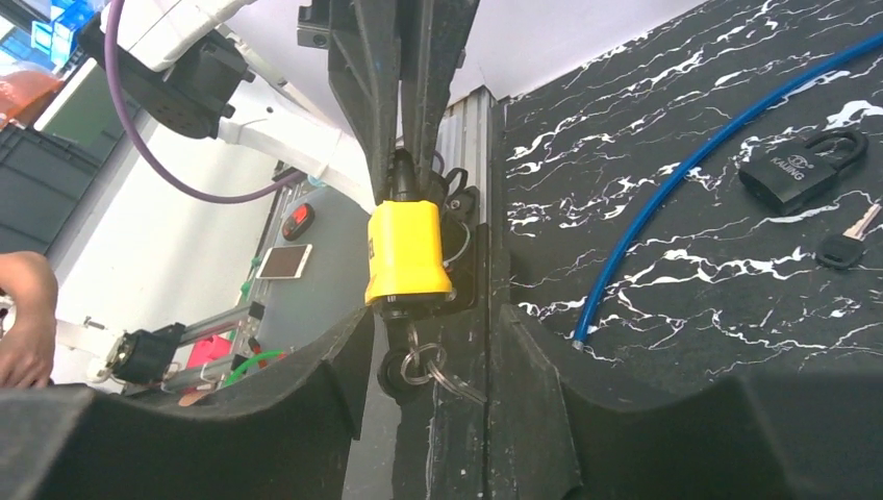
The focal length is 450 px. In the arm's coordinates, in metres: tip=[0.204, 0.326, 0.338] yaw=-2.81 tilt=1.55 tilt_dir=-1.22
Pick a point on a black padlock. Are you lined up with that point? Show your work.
Black padlock: at (786, 177)
Going straight down, the gripper lands at: (655, 481)
Error right in the picture ≈ 0.182 m
Error up in the picture ≈ 0.209 m
Picture right, in the arm's axes = (cos(yaw), sin(yaw)) = (cos(-2.81), sin(-2.81)) = (-0.946, -0.326)
Picture up, in the arm's axes = (-sin(yaw), cos(yaw)) = (0.326, -0.946)
Move = error right × picture right + error up × picture up = 0.182 × (-0.946, -0.326) + 0.209 × (0.326, -0.946) = (-0.104, -0.257) m
Target = tip + move = (0.204, 0.326) + (-0.104, -0.257) = (0.100, 0.069) m
Length of the move = √((-0.104)² + (-0.257)²) = 0.277 m
Lined up (within 0.02 m)? 0.277 ≥ 0.02, so no
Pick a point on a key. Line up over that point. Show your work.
Key: at (838, 254)
Going straight down, the gripper lands at: (655, 481)
Error right in the picture ≈ 0.186 m
Error up in the picture ≈ 0.139 m
Picture right, in the arm's axes = (cos(yaw), sin(yaw)) = (cos(-2.81), sin(-2.81)) = (-0.946, -0.326)
Picture up, in the arm's axes = (-sin(yaw), cos(yaw)) = (0.326, -0.946)
Move = error right × picture right + error up × picture up = 0.186 × (-0.946, -0.326) + 0.139 × (0.326, -0.946) = (-0.131, -0.192) m
Target = tip + move = (0.204, 0.326) + (-0.131, -0.192) = (0.073, 0.134) m
Length of the move = √((-0.131)² + (-0.192)²) = 0.232 m
Lined up already (within 0.02 m)? 0.232 ≥ 0.02, so no
